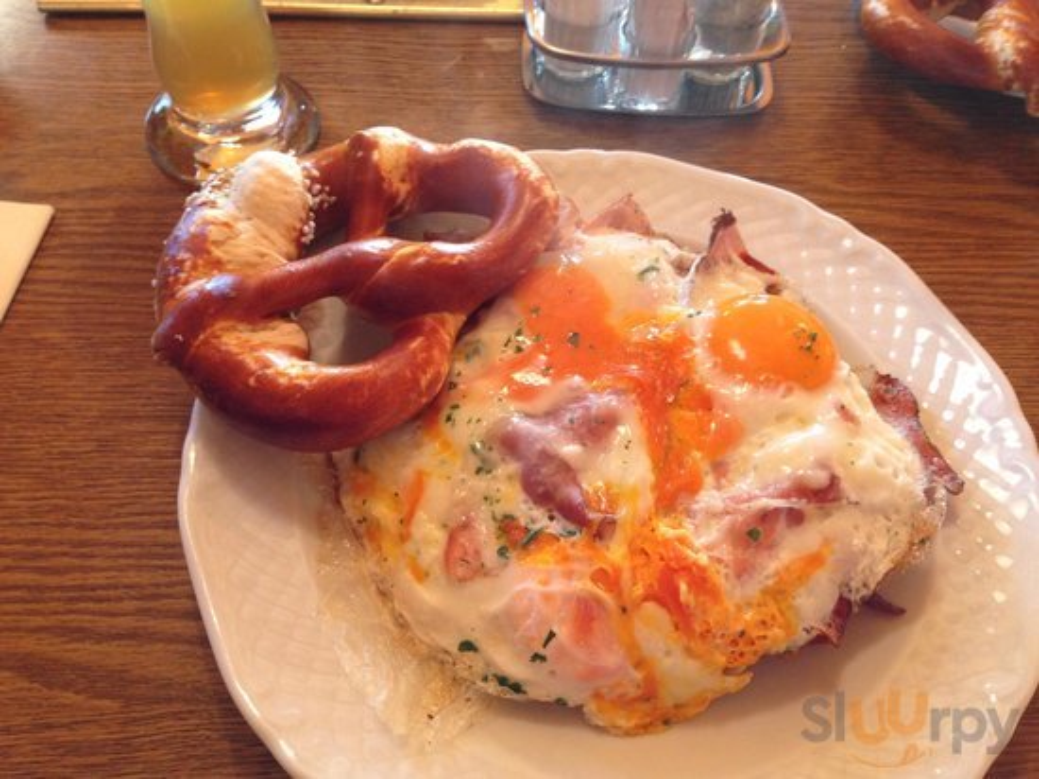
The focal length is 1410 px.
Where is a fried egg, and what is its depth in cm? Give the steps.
Position in the image: (637, 483)
Edges: (365, 545), (903, 432)
Apparent size = sqrt((903 - 365)^2 + (545 - 432)^2) = 550 px
Actual size: about 16.7 cm
Distance from the camera = focal length * actual size / apparent size = 1410 * 16.7 / 550 = 42.8 cm
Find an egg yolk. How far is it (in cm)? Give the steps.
Position in the image: (771, 343)
Edges: (713, 324), (835, 362)
Apparent size = sqrt((835 - 713)^2 + (362 - 324)^2) = 128 px
Actual size: about 4.0 cm
Distance from the camera = focal length * actual size / apparent size = 1410 * 4.0 / 128 = 44.1 cm
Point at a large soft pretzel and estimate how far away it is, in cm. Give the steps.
Position in the image: (369, 269)
Edges: (165, 360), (546, 178)
Apparent size = sqrt((546 - 165)^2 + (360 - 178)^2) = 422 px
Actual size: about 13.6 cm
Distance from the camera = focal length * actual size / apparent size = 1410 * 13.6 / 422 = 45.4 cm
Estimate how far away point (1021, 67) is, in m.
0.591
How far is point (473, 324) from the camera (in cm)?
47.0
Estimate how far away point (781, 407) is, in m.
0.434
